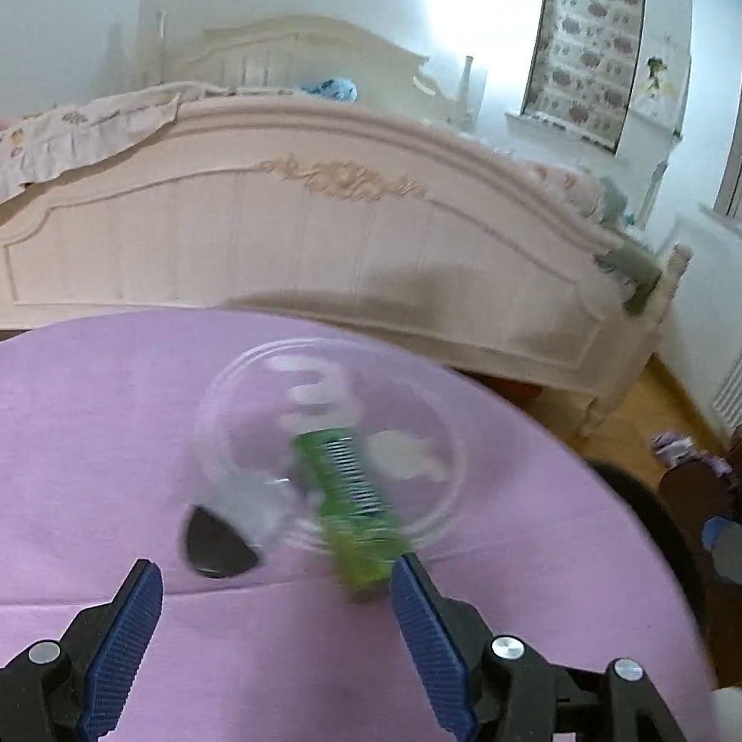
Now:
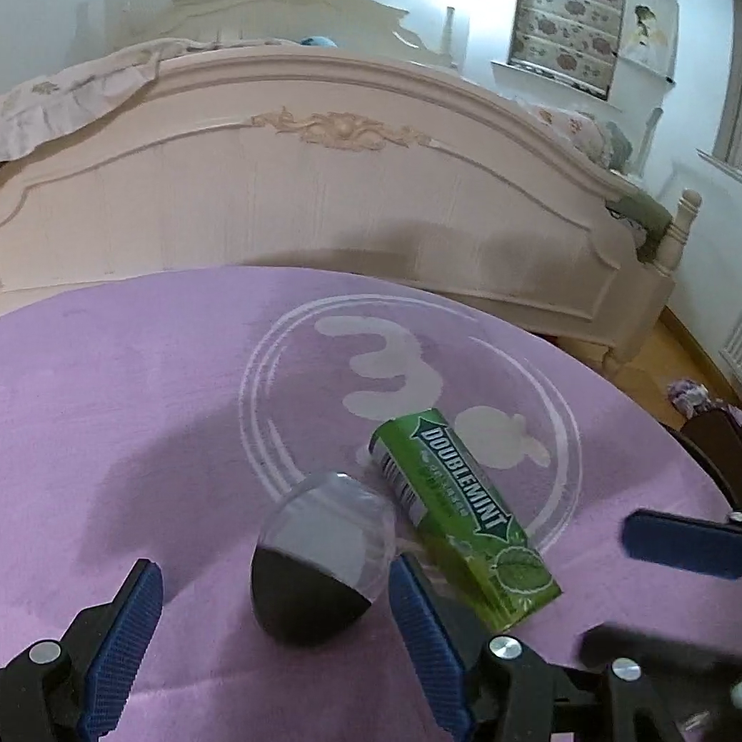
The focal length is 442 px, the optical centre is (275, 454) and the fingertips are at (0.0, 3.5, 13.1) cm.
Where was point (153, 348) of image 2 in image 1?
[142, 374]
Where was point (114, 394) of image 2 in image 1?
[109, 406]
